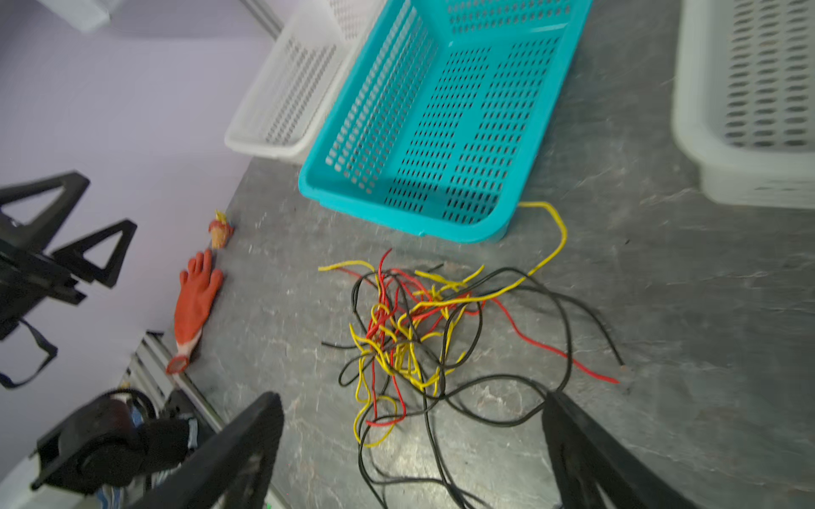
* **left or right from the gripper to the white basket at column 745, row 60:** right
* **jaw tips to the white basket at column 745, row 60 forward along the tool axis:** 22.3 cm
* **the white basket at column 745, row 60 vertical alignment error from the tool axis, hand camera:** up 11.0 cm
